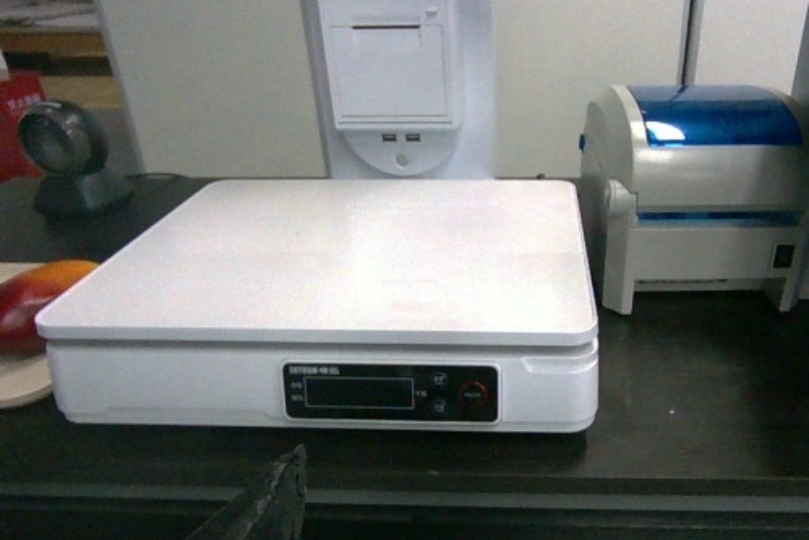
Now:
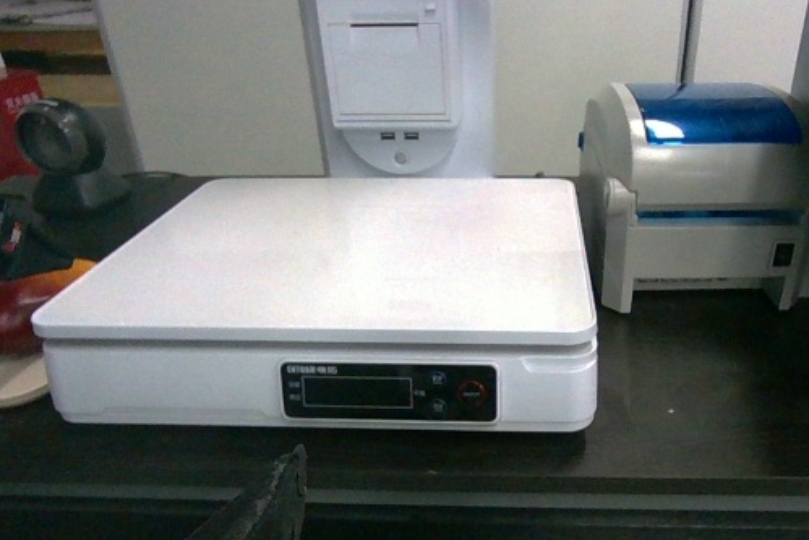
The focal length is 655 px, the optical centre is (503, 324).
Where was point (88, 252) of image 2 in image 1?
[90, 253]
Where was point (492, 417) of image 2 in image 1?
[493, 418]
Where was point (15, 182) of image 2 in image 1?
[18, 183]
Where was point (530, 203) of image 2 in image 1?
[532, 205]
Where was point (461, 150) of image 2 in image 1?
[462, 151]
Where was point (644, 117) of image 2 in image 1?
[645, 119]
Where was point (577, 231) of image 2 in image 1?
[578, 232]
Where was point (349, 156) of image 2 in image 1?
[351, 158]
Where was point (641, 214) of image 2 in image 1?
[642, 216]
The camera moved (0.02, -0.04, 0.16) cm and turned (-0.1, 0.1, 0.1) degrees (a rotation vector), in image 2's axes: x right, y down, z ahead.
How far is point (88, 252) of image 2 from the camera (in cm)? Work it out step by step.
Match in image 1: (90, 253)
Lens distortion: small
Corrected for the turn = (90, 253) rotated by (0.1, -0.1, -0.1) degrees = (88, 252)
Disparity in x = 88 − 88 = 0 px, too small to triangulate
Estimated depth ≈ 71.1 cm
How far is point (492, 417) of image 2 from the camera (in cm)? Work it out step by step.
Match in image 1: (493, 418)
Lens distortion: small
Corrected for the turn = (493, 418) rotated by (0.1, -0.1, -0.1) degrees = (492, 417)
Disparity in x = 492 − 492 = 0 px, too small to triangulate
Estimated depth ≈ 40.2 cm
